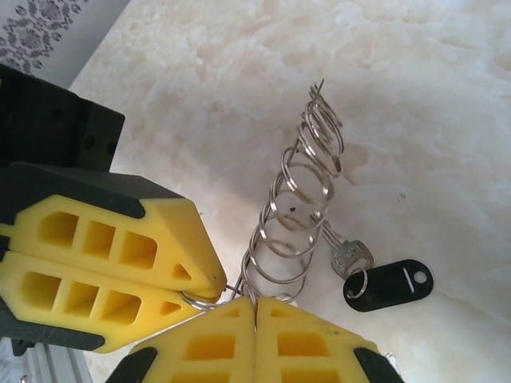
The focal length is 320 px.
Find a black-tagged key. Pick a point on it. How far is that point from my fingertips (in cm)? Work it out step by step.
Where the fingertips would meet: pixel (257, 313), depth ≈ 9.3 cm
Black-tagged key: pixel (400, 282), depth ≈ 17.3 cm
Forward = object depth - fingertip depth = 17.3 - 9.3 = 8.0 cm
Right of the fingertips ≈ 7.9 cm
Down from the fingertips ≈ 1.3 cm
Total distance = √(forward² + right² + down²) = √(8.0² + 7.9² + 1.3²) = 11.3 cm
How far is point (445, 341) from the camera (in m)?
0.156
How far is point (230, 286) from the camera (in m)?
0.233
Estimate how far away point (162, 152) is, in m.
0.335
